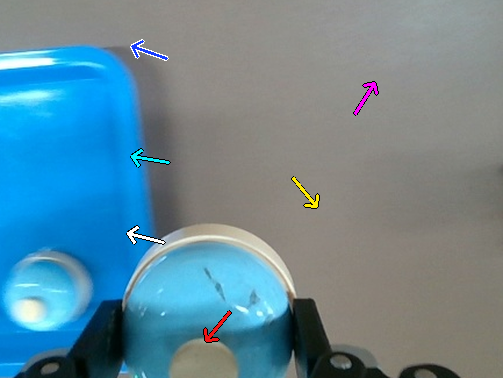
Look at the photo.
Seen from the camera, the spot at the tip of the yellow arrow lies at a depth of 37 cm.
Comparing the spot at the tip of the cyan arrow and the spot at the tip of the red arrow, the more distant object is the spot at the tip of the cyan arrow.
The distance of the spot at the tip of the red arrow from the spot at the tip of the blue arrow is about 27 cm.
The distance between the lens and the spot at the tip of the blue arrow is 34 cm.
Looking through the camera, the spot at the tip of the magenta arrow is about 35 cm away.
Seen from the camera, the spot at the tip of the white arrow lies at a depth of 37 cm.
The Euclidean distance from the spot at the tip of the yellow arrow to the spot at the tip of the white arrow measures 16 cm.
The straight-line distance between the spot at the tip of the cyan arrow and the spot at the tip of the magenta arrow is 19 cm.
